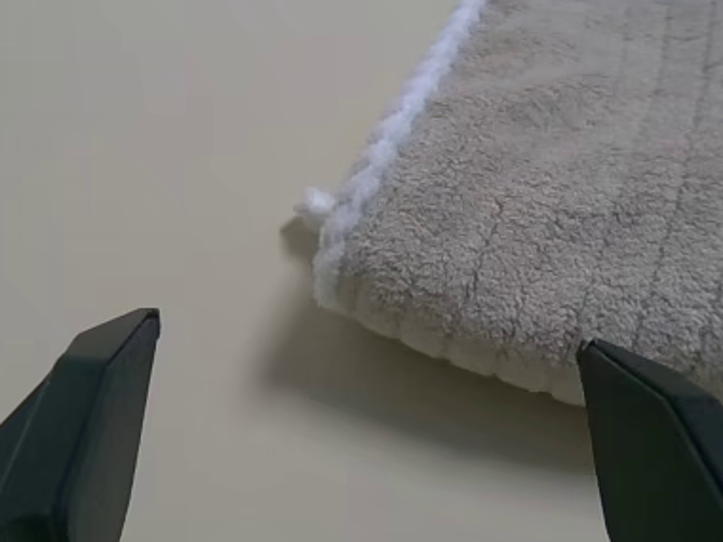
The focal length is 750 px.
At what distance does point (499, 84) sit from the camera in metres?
0.217

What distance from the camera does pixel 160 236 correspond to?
0.801ft

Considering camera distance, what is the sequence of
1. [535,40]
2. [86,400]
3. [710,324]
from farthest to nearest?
1. [535,40]
2. [710,324]
3. [86,400]

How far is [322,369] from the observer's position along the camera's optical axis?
0.697 feet

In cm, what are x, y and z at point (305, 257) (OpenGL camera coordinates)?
(-1.8, 0.4, -23.6)

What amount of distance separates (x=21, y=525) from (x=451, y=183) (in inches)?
5.59

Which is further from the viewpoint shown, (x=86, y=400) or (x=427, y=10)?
(x=427, y=10)

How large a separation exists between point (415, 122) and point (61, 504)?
153 mm

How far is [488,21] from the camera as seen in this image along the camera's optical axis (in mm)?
241

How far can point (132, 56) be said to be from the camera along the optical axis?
29.4 centimetres

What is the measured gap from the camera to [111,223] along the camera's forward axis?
24.9 centimetres

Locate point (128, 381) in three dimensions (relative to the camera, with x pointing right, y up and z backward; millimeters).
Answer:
(-35, -16, -108)

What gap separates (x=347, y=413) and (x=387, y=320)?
0.031 m

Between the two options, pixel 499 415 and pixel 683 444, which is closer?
pixel 683 444

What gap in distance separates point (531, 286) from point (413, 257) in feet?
0.094

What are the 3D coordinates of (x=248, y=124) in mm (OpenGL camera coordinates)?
(-41, 52, -270)

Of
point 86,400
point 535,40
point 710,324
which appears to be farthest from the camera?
point 535,40

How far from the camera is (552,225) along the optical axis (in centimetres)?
18.8

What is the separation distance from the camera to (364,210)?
0.629ft

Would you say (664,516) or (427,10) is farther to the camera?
(427,10)

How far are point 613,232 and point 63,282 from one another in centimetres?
16.4

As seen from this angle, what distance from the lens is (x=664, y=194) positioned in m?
0.189

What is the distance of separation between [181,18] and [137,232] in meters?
0.108
